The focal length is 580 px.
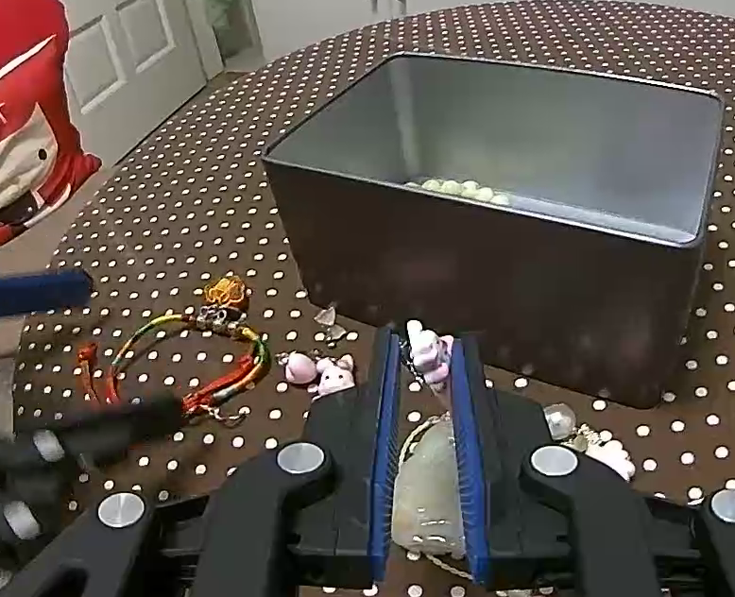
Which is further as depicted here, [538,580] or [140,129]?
[140,129]

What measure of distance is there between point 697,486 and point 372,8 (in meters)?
1.158

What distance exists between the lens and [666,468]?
6.06 inches

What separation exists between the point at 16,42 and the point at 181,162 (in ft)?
2.474

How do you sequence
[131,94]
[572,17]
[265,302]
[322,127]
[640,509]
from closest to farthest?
[640,509] < [322,127] < [265,302] < [572,17] < [131,94]

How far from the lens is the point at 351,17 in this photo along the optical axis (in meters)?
1.142

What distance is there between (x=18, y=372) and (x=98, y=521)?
0.668 feet

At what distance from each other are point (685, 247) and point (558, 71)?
0.352 feet

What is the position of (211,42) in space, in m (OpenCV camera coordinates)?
(-0.675, -1.040, 2.222)

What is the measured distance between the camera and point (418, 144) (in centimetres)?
26.5

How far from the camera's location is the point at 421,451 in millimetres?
166

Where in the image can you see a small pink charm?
(429, 354)

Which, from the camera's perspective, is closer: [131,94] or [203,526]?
[203,526]

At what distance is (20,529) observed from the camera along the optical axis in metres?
0.114

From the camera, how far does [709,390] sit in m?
0.167

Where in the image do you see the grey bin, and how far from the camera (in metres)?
(500,267), 0.163 metres

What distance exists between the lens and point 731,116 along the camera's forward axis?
10.89 inches

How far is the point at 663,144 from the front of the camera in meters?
0.196

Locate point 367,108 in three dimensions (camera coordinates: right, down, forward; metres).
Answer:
(0.000, -0.078, 0.232)
